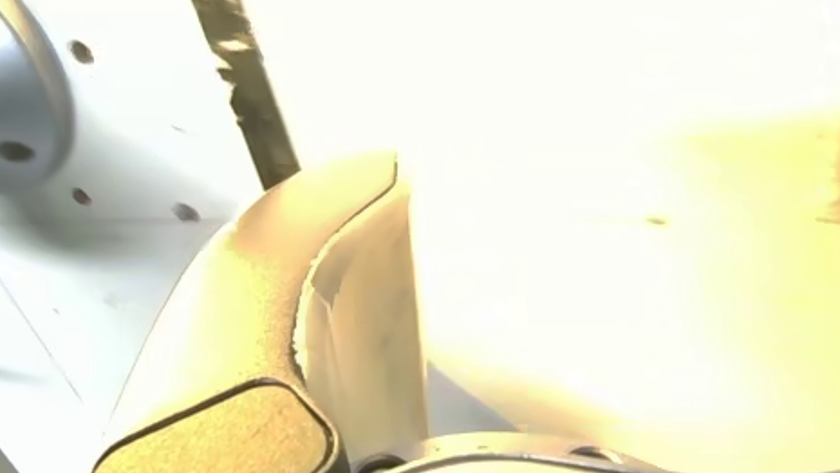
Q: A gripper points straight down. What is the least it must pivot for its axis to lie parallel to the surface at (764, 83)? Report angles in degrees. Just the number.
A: 90
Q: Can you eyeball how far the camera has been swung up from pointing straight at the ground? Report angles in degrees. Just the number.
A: 40
